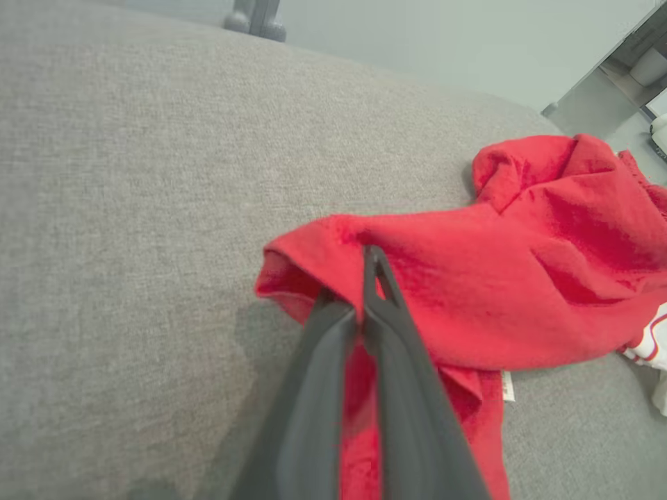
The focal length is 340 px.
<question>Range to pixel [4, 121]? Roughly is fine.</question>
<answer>5 inches.</answer>
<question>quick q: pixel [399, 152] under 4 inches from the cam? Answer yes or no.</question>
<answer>No.</answer>
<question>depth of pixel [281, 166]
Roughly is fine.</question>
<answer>7 inches.</answer>
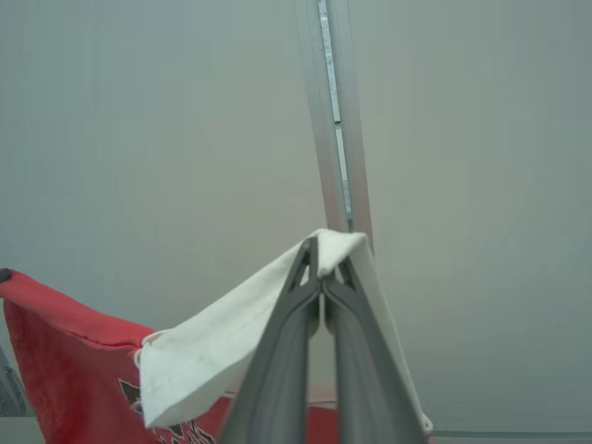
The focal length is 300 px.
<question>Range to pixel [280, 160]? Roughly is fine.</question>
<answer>16 inches.</answer>
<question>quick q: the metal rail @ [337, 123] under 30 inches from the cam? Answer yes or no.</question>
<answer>Yes.</answer>
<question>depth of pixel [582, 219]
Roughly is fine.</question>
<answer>15 inches.</answer>
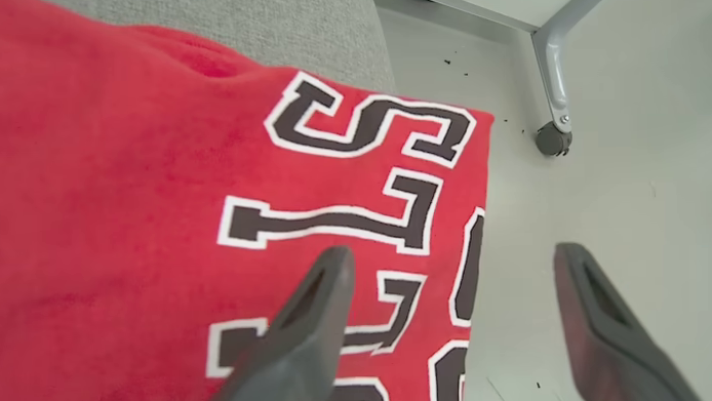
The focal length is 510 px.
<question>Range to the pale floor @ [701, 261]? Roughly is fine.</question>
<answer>39 inches.</answer>
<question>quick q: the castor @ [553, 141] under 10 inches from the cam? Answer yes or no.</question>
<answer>No.</answer>
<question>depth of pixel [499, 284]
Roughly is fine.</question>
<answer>29 inches.</answer>
